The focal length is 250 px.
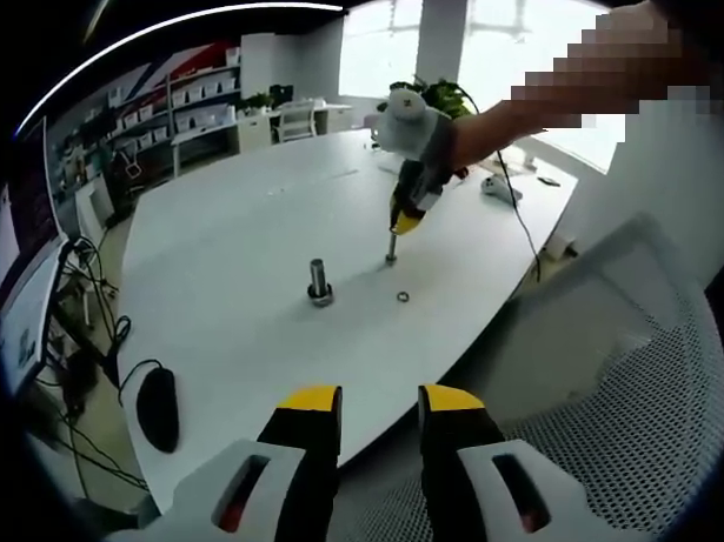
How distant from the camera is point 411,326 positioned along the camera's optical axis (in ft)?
1.079

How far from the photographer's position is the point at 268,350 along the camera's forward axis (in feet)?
0.964

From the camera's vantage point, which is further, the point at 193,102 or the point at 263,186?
the point at 193,102

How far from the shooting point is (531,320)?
0.291 meters

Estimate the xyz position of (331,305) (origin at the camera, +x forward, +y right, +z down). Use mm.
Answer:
(355, -44, 49)

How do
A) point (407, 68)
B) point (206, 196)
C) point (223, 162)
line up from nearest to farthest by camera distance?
1. point (206, 196)
2. point (223, 162)
3. point (407, 68)

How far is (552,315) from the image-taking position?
0.254m

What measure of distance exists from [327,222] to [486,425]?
1.614 ft

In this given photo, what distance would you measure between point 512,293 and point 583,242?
2.126 m

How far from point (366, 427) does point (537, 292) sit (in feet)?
1.051

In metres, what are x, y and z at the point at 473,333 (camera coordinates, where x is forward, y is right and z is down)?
(0.318, 0.157, 0.088)

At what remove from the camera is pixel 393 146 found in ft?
0.814

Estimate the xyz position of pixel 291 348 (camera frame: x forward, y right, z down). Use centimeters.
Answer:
(29.8, -9.1, 9.8)

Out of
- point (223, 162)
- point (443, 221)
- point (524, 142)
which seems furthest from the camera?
point (524, 142)

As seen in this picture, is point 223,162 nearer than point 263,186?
No

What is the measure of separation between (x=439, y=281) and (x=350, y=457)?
29.6 cm

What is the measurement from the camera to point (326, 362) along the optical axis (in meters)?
0.286

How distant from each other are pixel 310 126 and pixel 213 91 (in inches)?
123.60

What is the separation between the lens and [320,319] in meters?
0.335

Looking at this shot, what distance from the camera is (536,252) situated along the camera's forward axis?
476mm

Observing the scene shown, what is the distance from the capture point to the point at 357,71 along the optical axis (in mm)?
3117

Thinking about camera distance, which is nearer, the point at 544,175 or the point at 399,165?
the point at 399,165

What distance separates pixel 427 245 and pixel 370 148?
28.35 inches
